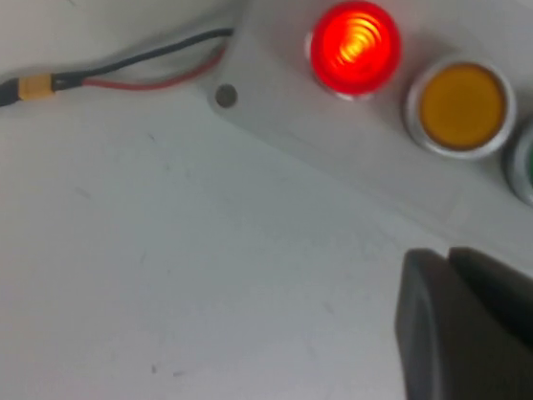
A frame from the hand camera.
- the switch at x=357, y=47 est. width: 1.1 inches
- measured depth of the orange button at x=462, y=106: 7.2 inches
